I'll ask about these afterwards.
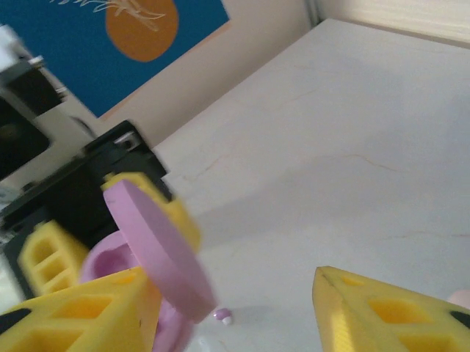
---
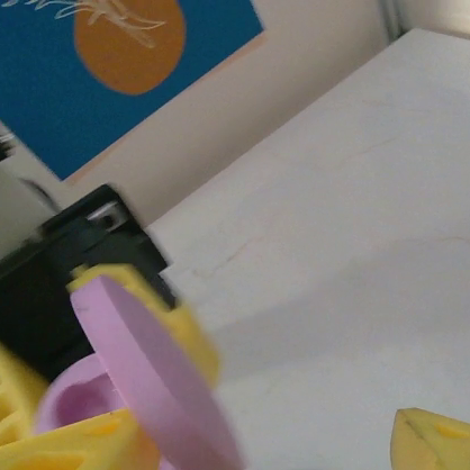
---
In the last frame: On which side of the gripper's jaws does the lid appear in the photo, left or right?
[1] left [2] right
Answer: [1]
